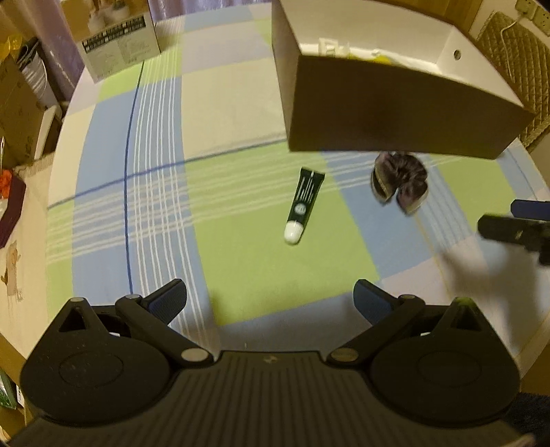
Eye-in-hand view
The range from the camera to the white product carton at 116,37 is 0.277 m.
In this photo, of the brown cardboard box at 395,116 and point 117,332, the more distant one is the brown cardboard box at 395,116.
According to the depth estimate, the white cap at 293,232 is 0.217 m from the camera.
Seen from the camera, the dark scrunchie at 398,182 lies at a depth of 0.224 m.
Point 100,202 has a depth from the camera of 0.239 m.
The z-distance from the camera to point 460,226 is 0.234 m.
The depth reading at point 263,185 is 0.252 m.
